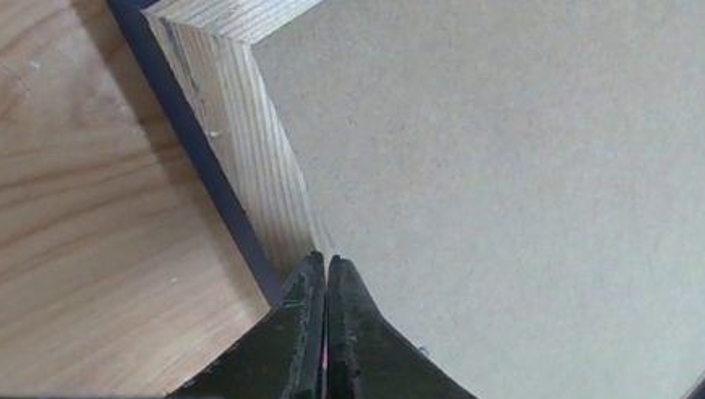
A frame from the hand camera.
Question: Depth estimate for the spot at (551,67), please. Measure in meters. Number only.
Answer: 0.201

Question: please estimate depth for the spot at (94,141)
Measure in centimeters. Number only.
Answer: 13.3

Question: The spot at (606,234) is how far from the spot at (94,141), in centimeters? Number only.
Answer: 19.4

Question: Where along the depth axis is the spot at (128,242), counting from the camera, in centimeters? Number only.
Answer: 14.6

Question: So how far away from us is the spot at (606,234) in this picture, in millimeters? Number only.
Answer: 261

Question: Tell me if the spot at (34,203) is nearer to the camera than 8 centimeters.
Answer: No.

